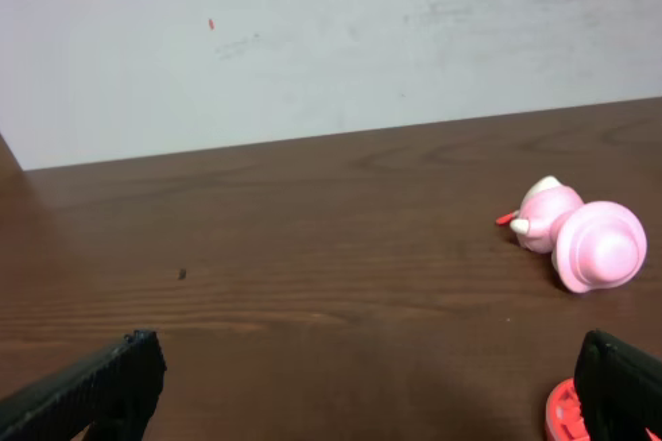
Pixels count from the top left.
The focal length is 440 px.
Prompt: The pink toy seen at (593, 236) narrower than 9 cm?
A: No B: Yes
Response: B

Prompt: Camera stays still; the pink toy seen at (593, 236) moves. Right or left to be horizontally centred?
A: left B: right
Response: A

